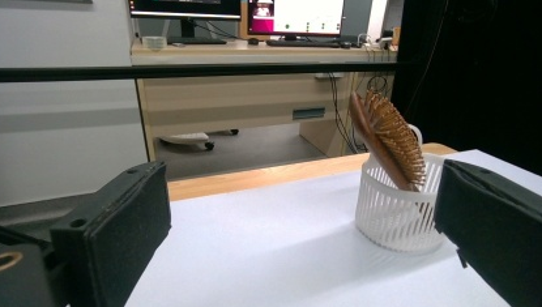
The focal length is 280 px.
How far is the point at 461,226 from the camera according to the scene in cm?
8.0

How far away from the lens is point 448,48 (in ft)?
4.492

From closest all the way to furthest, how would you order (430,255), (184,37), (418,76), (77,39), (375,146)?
1. (375,146)
2. (430,255)
3. (77,39)
4. (418,76)
5. (184,37)

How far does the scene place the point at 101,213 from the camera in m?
0.062

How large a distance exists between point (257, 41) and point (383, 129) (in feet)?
5.135

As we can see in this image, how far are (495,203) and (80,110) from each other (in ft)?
4.846

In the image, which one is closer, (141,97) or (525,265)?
(525,265)

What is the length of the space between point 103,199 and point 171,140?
2.012 meters

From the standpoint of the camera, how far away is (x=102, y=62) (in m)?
1.193

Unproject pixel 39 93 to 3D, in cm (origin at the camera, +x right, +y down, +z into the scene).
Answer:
(-94.9, -24.7, 115.5)

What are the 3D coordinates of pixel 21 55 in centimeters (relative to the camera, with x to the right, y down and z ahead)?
(-96.6, -37.9, 109.1)

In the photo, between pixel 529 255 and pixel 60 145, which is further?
pixel 60 145

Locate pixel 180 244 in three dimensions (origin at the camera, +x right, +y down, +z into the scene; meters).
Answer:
(-0.114, 0.115, 0.356)

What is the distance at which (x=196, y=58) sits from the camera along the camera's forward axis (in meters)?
1.293

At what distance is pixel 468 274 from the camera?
0.329 meters

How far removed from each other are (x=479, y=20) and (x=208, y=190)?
1.507 meters

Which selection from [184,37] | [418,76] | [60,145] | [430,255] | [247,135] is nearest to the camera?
[430,255]

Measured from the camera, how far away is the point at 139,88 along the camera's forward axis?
130.2cm

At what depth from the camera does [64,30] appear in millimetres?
1109

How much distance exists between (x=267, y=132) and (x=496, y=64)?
152.7cm

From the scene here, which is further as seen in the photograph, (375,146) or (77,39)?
(77,39)

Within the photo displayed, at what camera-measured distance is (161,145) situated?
80.96 inches

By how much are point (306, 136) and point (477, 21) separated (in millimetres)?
1259
